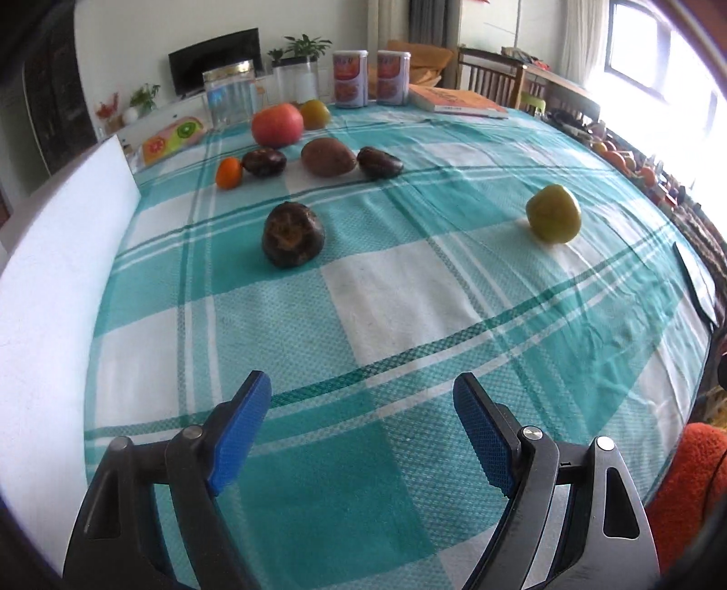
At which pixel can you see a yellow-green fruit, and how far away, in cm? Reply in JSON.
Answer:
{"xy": [553, 213], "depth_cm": 17.8}

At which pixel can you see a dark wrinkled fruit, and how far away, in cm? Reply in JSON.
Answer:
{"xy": [293, 239], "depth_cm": 16.9}

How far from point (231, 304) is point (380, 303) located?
91 millimetres

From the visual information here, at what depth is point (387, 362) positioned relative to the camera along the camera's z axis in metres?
0.138

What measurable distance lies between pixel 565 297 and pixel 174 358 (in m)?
0.261

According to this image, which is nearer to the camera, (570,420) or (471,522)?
(471,522)

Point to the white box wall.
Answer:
(50, 281)

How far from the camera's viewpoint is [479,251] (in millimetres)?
189

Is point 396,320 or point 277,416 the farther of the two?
point 396,320

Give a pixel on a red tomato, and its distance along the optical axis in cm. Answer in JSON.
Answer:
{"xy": [277, 124], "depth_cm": 28.1}

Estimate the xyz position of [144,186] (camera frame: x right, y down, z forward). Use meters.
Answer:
(-0.306, -0.162, 0.286)

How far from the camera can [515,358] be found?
137mm

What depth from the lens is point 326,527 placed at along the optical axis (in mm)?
90

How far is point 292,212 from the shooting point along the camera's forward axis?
0.170m

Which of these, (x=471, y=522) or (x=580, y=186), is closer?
(x=471, y=522)

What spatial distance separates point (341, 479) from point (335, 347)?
0.067 meters

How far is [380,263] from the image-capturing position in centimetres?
18.1

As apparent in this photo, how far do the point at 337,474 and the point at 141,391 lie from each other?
4.82 inches

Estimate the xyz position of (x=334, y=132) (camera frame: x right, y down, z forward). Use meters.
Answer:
(-0.036, -0.233, 0.340)

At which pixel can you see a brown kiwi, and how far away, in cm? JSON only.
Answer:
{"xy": [328, 156], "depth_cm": 22.9}

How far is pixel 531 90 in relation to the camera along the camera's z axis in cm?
177.4

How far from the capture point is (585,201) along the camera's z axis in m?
0.260
